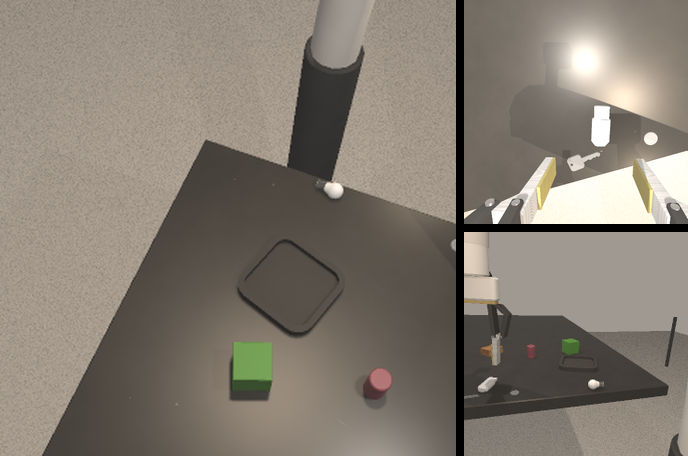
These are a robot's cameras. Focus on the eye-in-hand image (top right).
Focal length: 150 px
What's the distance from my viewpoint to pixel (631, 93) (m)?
It's 0.193 m away.
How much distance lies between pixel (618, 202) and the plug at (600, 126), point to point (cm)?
approx 132.2 cm
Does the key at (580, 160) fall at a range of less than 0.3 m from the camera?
Yes
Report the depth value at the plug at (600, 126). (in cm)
Its depth is about 19.2 cm.
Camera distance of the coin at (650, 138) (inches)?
Its depth is about 7.8 in.
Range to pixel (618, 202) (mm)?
Its depth is about 1245 mm.
